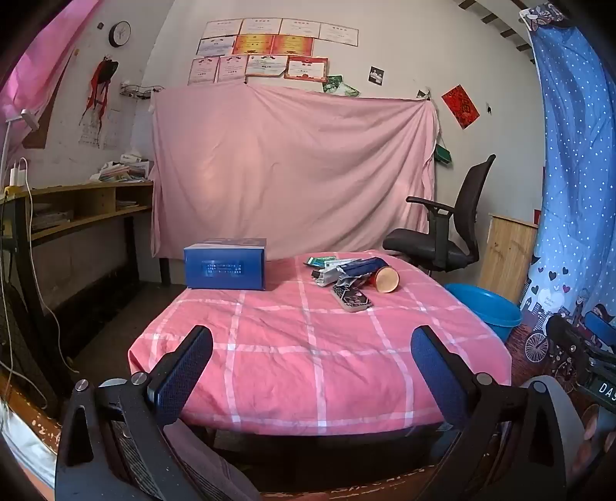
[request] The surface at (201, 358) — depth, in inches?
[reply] about 3.6 in
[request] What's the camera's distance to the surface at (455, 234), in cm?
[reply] about 159.1 cm
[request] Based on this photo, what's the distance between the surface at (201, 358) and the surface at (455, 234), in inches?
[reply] about 76.0 in
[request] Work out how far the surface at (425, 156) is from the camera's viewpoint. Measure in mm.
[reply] about 1347 mm
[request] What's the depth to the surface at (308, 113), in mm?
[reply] about 1262 mm
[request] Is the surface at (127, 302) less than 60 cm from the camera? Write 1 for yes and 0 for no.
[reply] 0
